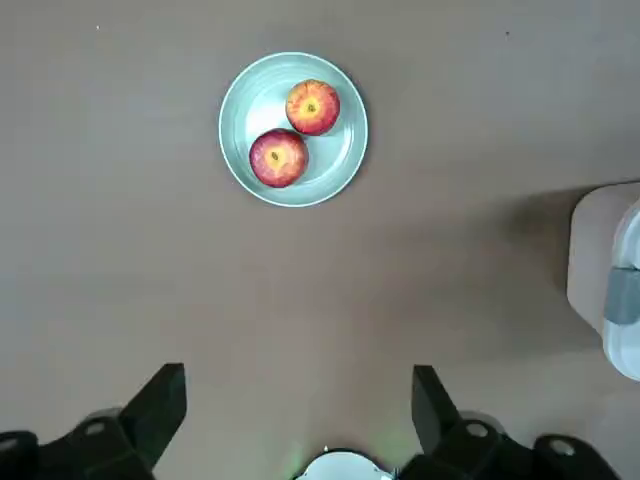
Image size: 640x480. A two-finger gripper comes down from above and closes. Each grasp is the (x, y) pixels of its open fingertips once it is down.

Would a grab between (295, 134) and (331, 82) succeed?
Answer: Yes

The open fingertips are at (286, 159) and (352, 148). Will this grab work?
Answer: No

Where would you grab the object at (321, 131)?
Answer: [[290, 134], [337, 81]]

